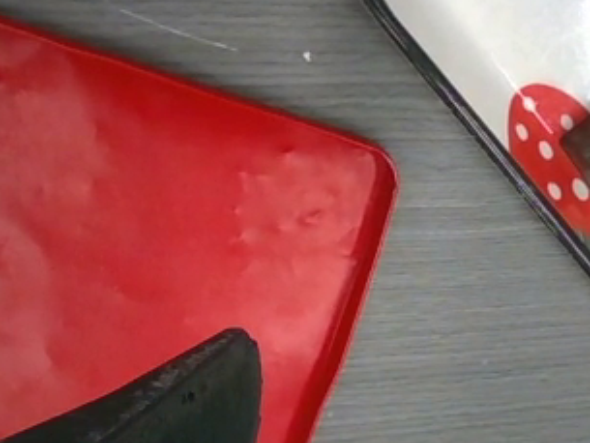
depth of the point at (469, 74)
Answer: 11.5 inches
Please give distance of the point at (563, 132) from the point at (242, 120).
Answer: 4.6 inches
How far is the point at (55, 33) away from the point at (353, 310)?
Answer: 5.3 inches
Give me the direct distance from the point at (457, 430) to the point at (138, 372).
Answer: 5.0 inches
